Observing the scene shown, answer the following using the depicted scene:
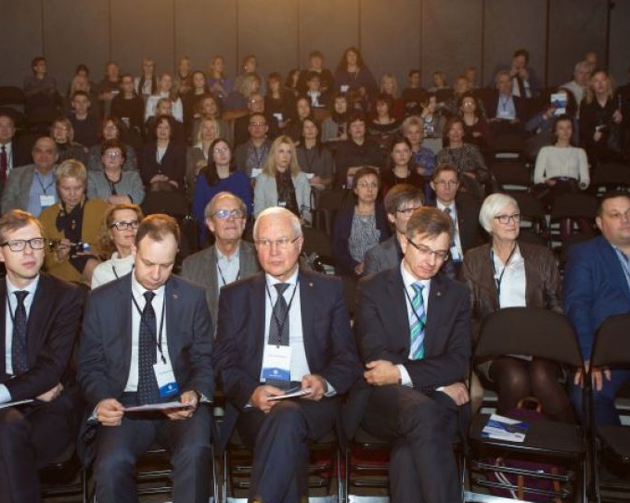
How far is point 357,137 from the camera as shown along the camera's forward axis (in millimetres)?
8576

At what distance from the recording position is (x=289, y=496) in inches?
129

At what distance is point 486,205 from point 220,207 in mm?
1555

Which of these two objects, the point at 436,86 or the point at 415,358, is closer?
the point at 415,358

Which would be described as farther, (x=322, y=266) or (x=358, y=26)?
(x=358, y=26)

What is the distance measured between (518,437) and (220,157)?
4220 mm

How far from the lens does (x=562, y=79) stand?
14171 mm

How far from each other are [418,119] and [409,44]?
6812 mm

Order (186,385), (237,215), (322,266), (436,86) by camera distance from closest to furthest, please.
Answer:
(186,385) → (237,215) → (322,266) → (436,86)

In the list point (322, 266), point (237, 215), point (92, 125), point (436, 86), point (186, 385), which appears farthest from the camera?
point (436, 86)

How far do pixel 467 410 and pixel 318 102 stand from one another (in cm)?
800

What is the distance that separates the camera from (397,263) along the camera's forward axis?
4778 mm

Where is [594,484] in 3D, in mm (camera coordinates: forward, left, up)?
(3604, -1270, -1064)

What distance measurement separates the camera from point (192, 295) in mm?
3654

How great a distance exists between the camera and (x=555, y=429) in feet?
12.1

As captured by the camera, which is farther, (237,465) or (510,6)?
(510,6)

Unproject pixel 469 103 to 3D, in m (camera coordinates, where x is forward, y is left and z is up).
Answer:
(9.26, -1.81, 1.73)

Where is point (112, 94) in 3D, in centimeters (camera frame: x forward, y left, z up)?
(1124, 288, 223)

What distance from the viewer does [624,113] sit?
9733 millimetres

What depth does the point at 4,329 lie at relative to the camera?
3606mm

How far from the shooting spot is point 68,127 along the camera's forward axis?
8253mm

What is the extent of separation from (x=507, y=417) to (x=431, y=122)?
20.5 ft

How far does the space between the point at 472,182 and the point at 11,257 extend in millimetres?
4847
